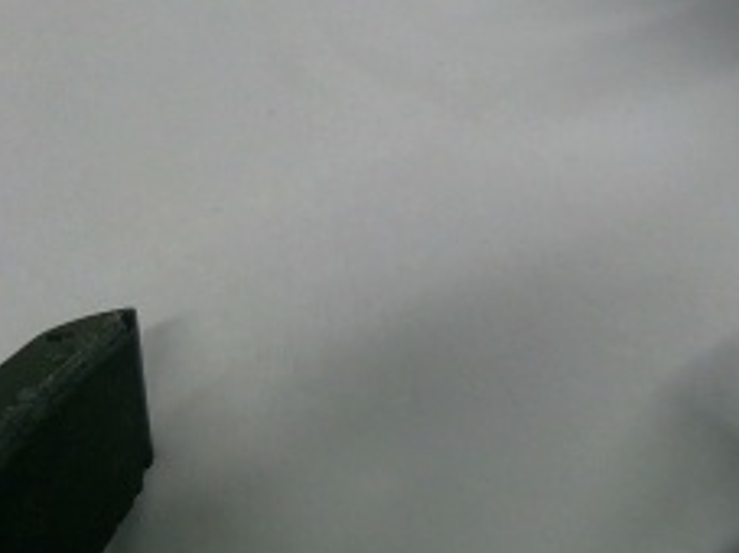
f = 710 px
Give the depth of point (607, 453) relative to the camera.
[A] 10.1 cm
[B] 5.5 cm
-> [A] 10.1 cm
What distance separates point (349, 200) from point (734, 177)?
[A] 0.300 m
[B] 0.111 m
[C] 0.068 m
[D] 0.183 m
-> [C] 0.068 m
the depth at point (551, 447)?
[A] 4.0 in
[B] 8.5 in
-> [A] 4.0 in
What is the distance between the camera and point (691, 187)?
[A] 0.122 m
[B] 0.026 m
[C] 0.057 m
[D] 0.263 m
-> [A] 0.122 m
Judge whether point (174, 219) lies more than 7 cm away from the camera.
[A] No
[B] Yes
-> [B] Yes
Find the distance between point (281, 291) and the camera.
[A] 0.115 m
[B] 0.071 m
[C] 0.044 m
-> [A] 0.115 m
